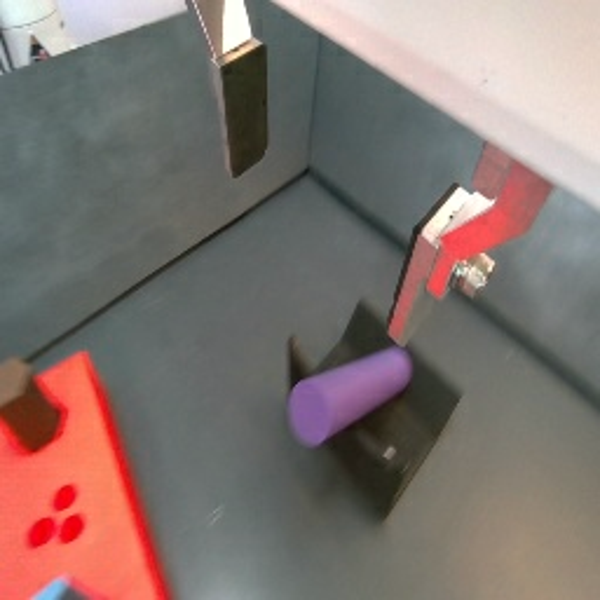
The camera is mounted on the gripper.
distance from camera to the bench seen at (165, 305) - 43.0 centimetres
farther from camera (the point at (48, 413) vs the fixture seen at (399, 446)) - The fixture seen at (399, 446)
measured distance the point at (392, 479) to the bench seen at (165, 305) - 29.1 centimetres
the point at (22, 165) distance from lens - 38.4 centimetres
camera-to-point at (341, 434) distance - 30.5 centimetres
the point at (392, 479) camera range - 26.9 centimetres
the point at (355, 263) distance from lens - 46.8 centimetres
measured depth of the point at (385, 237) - 49.4 centimetres
